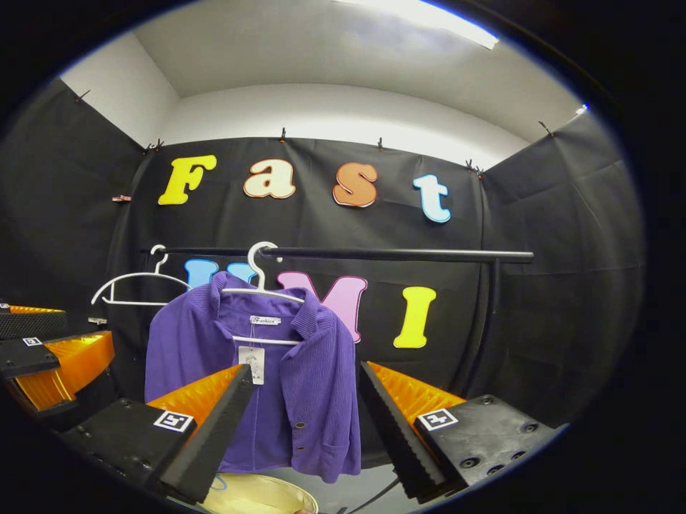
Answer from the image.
How far from the camera would you say the spot at 332,182 is? No need to be exact.
99cm
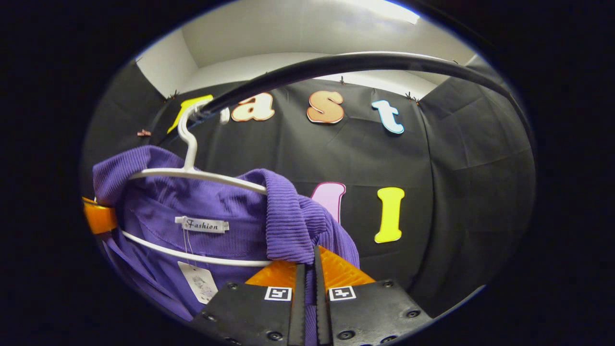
How far from the camera would you say the spot at 197,167 is? No need to be exact.
62cm
